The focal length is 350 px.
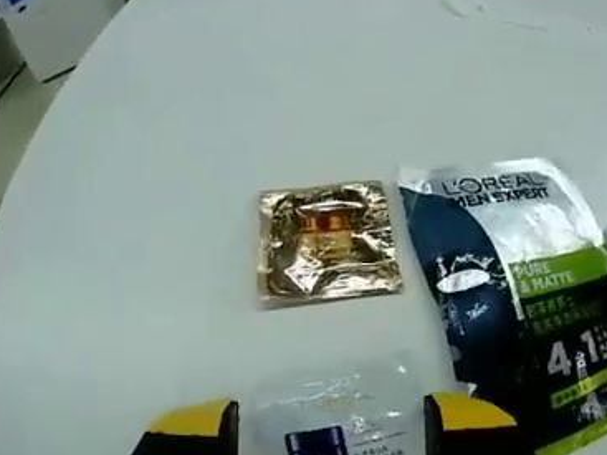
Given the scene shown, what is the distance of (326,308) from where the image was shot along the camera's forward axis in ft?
0.479

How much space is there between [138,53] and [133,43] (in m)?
0.038

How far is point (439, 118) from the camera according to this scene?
7.98 inches

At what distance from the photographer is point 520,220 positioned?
0.497 feet

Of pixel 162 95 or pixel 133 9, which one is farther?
pixel 133 9

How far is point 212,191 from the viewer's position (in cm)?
18.7

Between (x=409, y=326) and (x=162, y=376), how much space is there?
0.109m

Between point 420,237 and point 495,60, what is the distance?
0.664ft

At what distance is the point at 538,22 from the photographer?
294 millimetres

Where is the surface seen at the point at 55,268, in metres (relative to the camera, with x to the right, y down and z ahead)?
(-0.151, 0.023, 0.172)

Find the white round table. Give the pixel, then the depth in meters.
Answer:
[277,57], 0.259 meters

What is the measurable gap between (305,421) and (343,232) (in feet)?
0.285

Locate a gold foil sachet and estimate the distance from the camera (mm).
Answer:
(328, 242), 163 mm

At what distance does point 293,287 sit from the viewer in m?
0.153

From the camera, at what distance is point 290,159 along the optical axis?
0.194 m

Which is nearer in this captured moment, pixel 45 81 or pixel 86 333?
pixel 86 333

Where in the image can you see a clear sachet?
(329, 435)

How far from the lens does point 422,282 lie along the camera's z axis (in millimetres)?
147

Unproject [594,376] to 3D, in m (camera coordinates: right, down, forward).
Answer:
(0.131, 0.067, 0.106)
